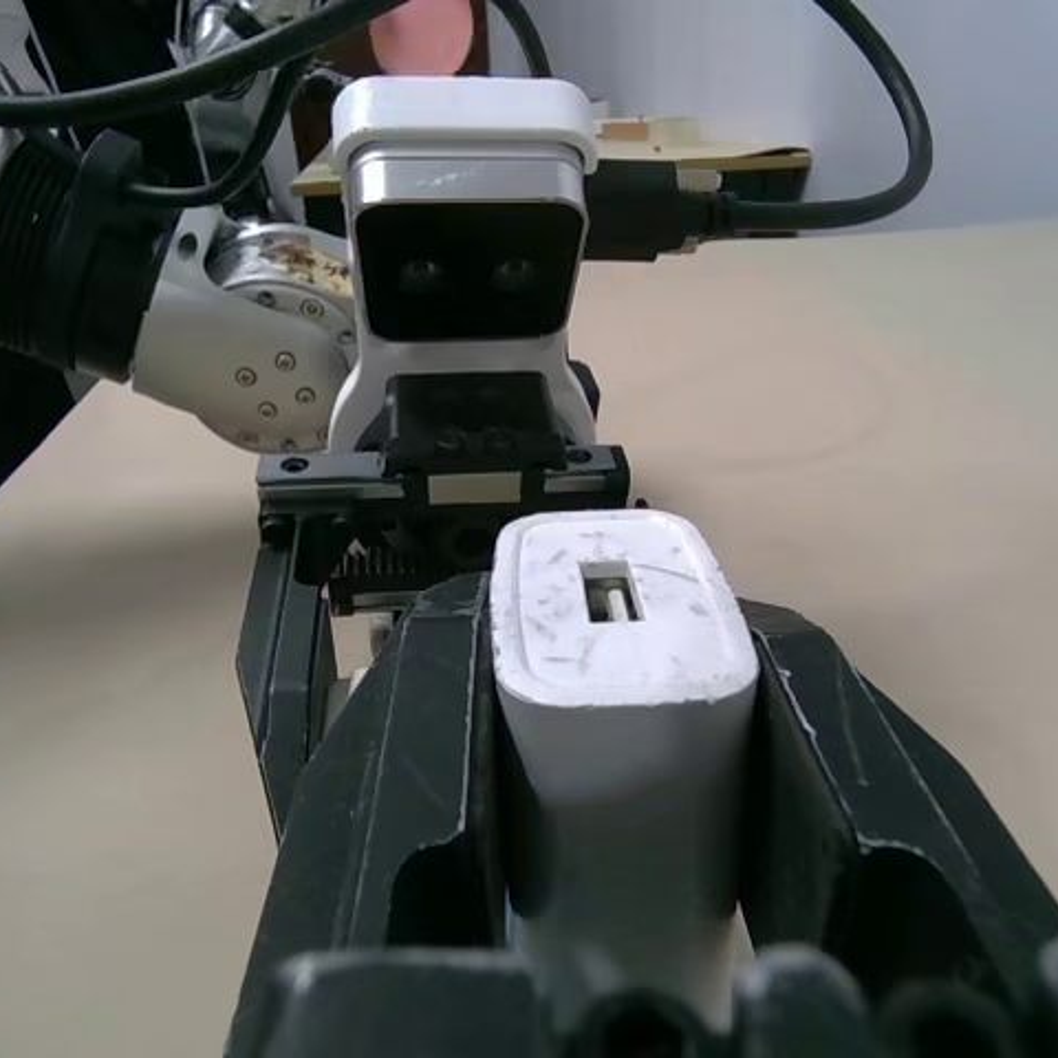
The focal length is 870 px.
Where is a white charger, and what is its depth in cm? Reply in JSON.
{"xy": [620, 638], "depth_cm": 7.3}
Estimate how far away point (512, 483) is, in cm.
17.0
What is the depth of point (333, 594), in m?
0.177
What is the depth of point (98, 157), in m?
0.216
